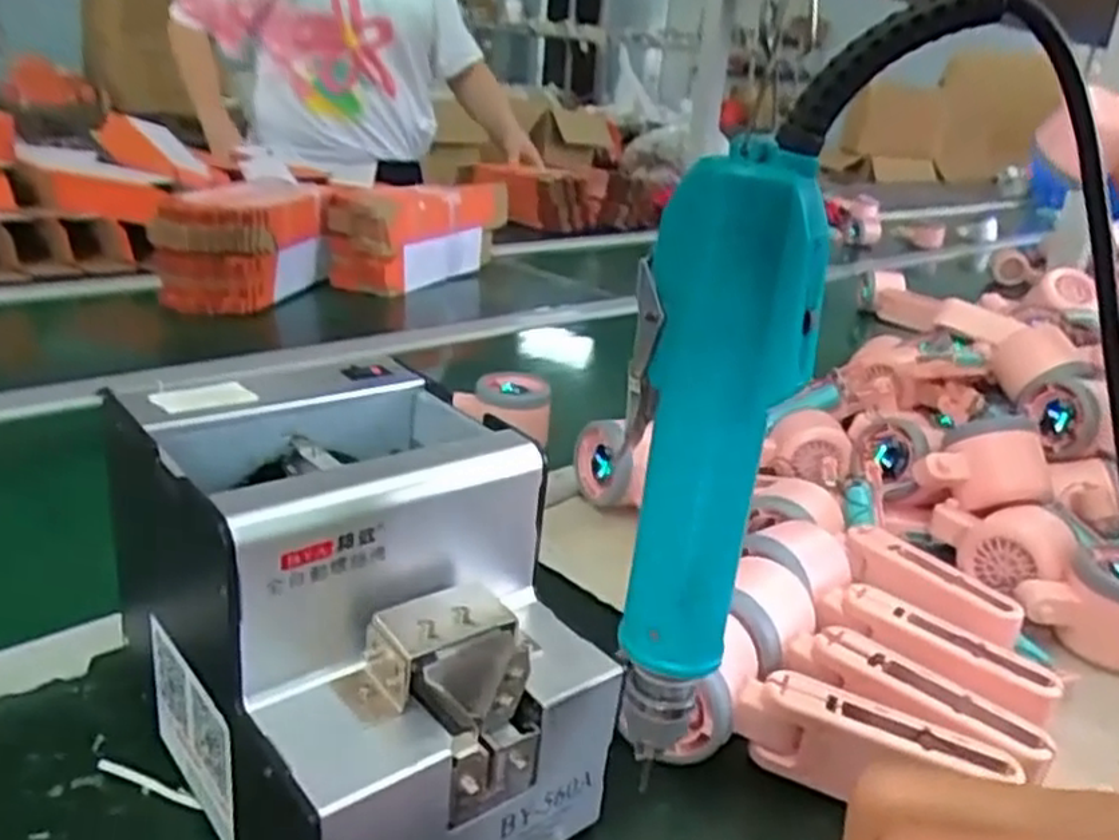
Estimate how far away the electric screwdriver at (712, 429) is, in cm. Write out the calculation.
Edges: (745, 139), (671, 748)
Real span parallel to the image plane ≈ 18.3 cm
Span in pixels = √((745 − 671)² + (748 − 139)²) = 613 px
Focal length ≈ 890 px
Distance = focal length × real span / span in pixels = 890 × 18.3 / 613 = 26.6 cm
